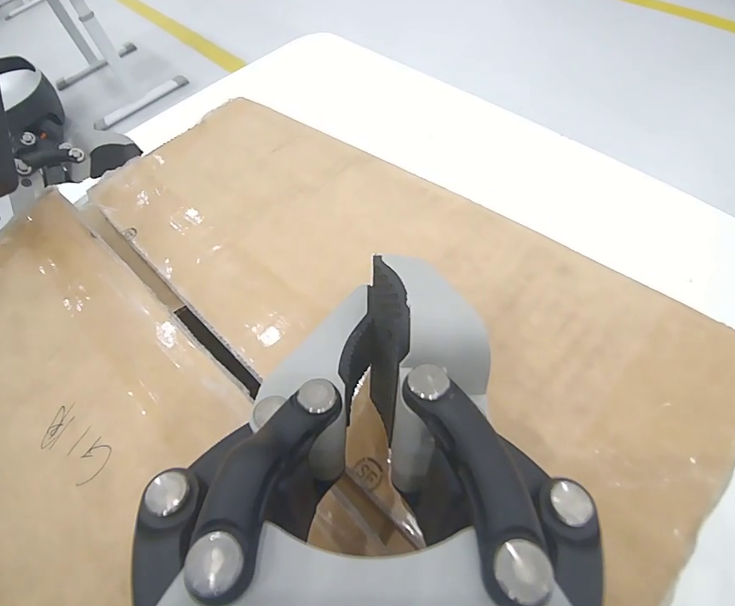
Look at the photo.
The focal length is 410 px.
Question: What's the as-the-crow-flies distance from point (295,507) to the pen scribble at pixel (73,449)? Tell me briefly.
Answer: I'd say 11.7 cm.

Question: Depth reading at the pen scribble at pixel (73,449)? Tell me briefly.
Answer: That's 14.9 cm.

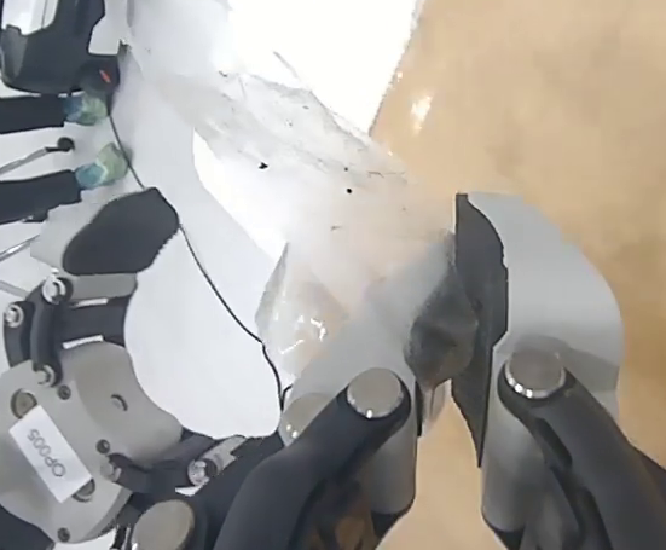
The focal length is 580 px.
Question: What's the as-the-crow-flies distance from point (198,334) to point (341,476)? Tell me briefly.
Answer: I'd say 187.7 cm.

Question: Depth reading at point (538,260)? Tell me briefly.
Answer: That's 9.8 cm.

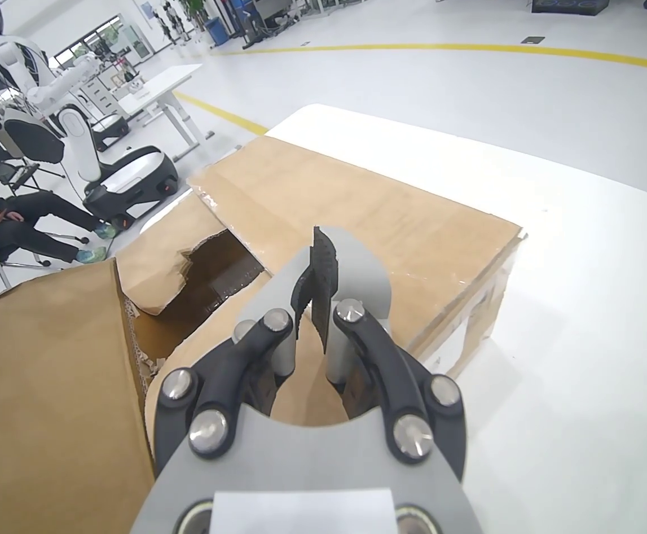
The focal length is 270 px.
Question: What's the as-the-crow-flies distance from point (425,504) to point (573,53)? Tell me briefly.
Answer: I'd say 235.6 cm.

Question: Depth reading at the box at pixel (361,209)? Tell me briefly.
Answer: That's 19.3 cm.

